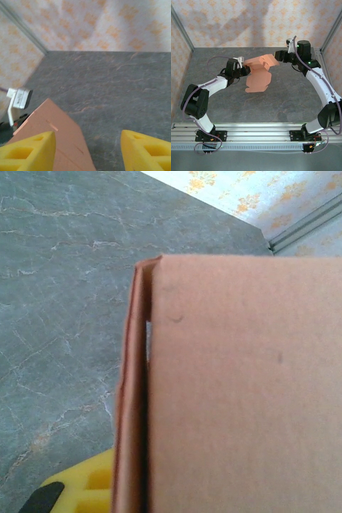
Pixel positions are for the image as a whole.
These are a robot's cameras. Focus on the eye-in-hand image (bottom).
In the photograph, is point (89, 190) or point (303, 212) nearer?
point (89, 190)

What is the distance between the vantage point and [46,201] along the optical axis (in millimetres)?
276

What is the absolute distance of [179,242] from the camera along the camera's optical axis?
41.6 cm

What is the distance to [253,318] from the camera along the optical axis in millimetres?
55

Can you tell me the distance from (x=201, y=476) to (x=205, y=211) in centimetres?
53.4

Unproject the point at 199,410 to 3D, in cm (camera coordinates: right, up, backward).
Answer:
(0.5, -1.2, -5.1)

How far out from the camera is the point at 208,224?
1.633ft

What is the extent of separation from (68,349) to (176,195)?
34.7cm

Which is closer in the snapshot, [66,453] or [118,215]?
[66,453]

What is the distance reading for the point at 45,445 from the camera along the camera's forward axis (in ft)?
0.65

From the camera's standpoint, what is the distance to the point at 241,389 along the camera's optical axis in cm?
5.2

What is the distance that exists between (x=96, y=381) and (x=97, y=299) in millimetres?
85

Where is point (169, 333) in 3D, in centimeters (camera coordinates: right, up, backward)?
(0.0, 0.2, -5.5)

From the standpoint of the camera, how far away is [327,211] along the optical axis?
64.5 centimetres

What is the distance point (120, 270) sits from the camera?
0.31 metres

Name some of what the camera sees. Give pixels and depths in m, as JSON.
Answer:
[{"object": "card", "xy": [261, 384], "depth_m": 0.052}]

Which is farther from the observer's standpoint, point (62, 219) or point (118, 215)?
point (118, 215)

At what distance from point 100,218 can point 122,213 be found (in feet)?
0.13
